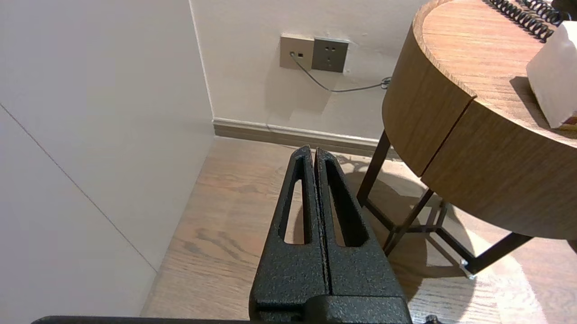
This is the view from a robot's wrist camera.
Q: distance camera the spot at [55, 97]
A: Approx. 15 inches.
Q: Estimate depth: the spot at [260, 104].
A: Approx. 36 inches.
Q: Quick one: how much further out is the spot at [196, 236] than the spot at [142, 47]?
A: Approx. 10 inches.
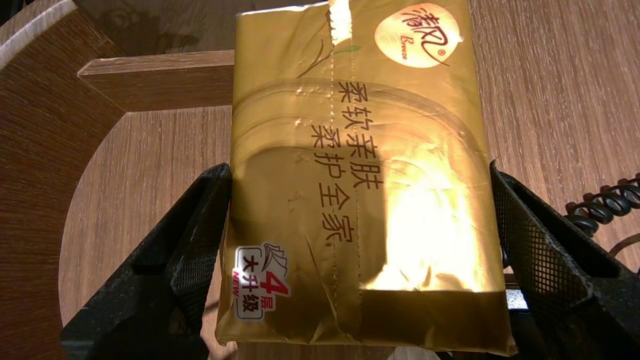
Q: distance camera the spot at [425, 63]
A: Approx. 5 inches.
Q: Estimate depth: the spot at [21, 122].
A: Approx. 9 inches.
